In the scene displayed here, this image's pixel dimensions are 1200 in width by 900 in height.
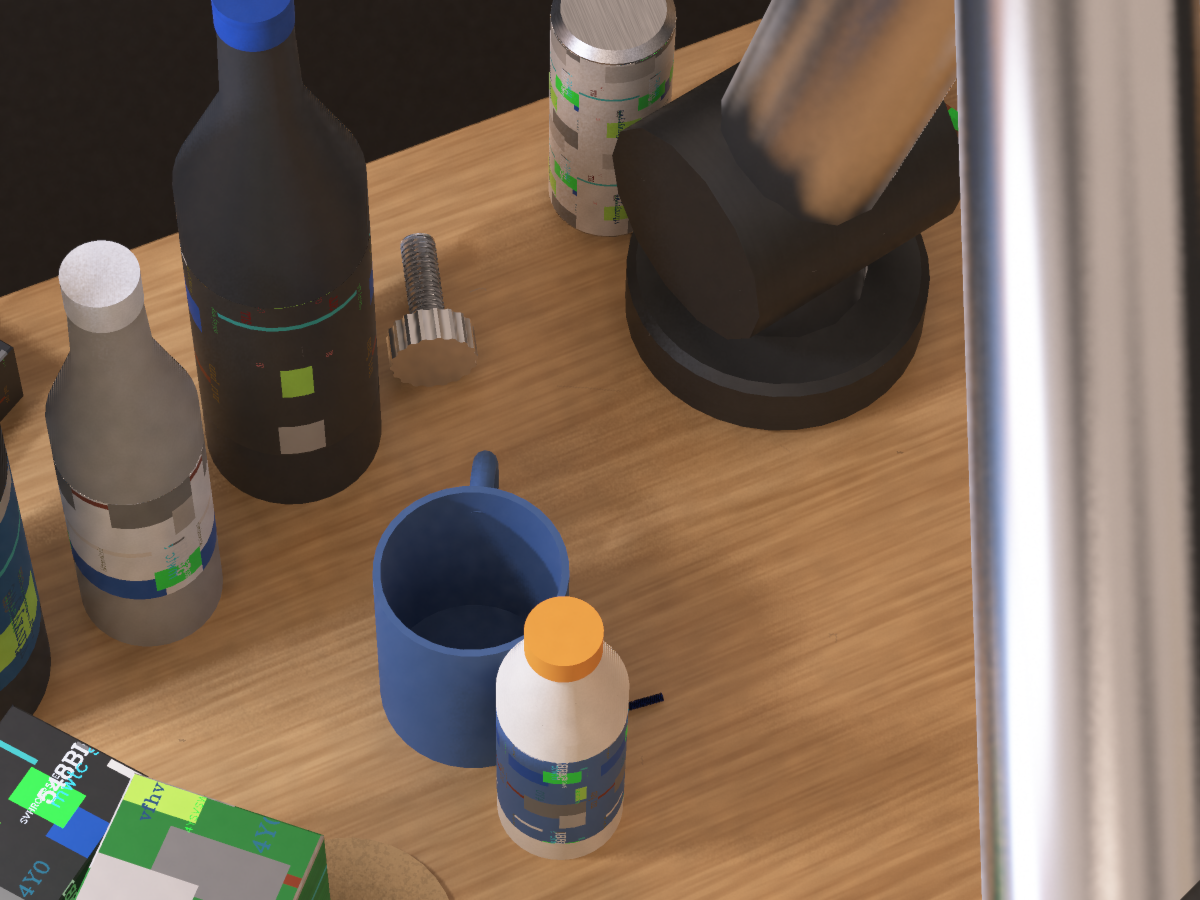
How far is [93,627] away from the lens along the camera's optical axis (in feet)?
5.112

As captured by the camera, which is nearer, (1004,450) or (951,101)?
(1004,450)

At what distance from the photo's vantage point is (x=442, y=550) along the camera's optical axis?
1.519m

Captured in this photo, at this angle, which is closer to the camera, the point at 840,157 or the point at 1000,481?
the point at 1000,481

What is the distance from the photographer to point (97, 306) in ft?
4.480

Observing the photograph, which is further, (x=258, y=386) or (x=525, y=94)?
(x=525, y=94)

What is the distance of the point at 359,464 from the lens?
1.591 metres

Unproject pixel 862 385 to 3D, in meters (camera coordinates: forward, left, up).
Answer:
(1.600, -0.113, 0.028)

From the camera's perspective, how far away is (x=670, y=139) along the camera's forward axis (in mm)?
1512

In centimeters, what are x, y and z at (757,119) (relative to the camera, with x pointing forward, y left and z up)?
(146.5, -6.2, 13.0)

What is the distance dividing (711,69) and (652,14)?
0.514 feet

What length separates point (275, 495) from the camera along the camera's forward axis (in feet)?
5.204

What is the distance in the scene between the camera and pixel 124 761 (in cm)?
152.5

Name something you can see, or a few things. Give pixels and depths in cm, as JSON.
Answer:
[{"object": "bolt", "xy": [428, 326], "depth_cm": 159.6}, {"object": "bottle", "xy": [561, 733], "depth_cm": 141.7}]

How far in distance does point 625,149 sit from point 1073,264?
45.2 cm

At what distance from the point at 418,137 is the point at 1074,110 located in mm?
1169

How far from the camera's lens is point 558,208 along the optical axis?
1.664 meters

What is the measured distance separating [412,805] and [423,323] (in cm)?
21.4
